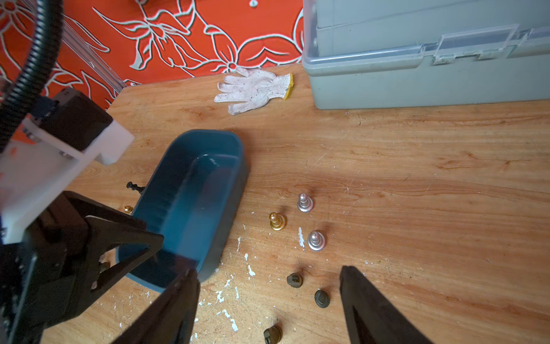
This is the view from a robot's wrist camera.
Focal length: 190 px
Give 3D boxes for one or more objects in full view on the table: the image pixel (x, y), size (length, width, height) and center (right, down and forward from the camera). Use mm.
gold chess pawn: [278, 221]; [24, 13, 39]; [5, 72, 301] mm

